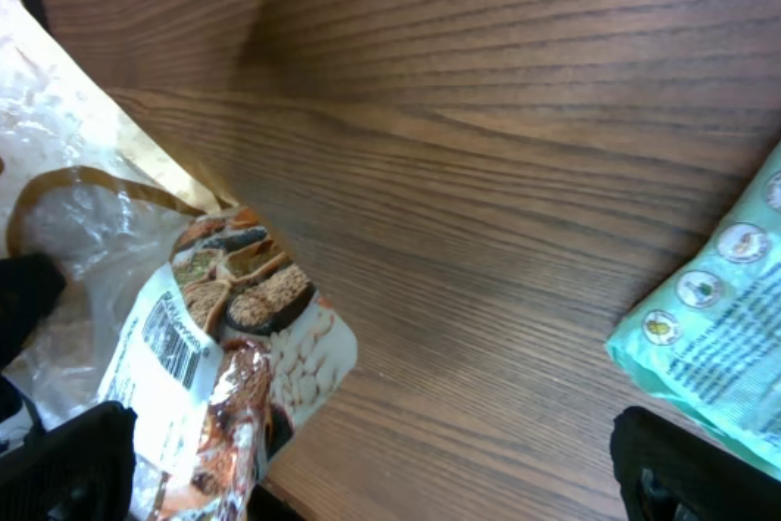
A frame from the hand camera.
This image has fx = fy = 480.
Question: From the fingertips, how far forward (along the gripper axis) is the white barcode label near column 159, row 378? Answer in m. No need to be exact. Digits only.
Answer: 0.02

Question: Robot self-check: advance 0.1 metres in gripper direction; still short of the green-white packet near column 737, row 342?
Answer: no

Question: L/R offset to the green-white packet near column 737, row 342 from the tips? Answer in m. No need to be exact.
Answer: right by 0.11

Question: In order to align with the white barcode label near column 159, row 378, should the arm translate left or right?
Answer: left

